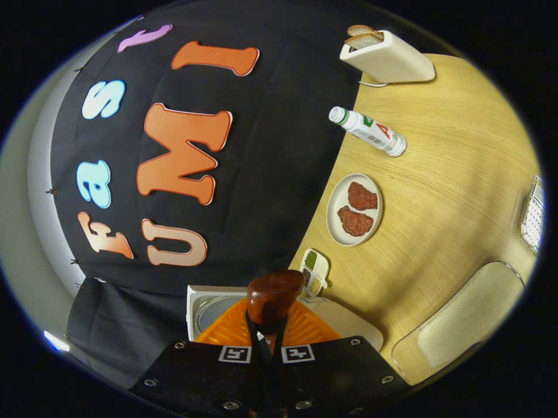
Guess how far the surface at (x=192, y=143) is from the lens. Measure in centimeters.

around 52.5 centimetres

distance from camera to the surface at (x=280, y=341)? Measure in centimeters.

around 7.2 centimetres

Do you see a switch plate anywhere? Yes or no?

no

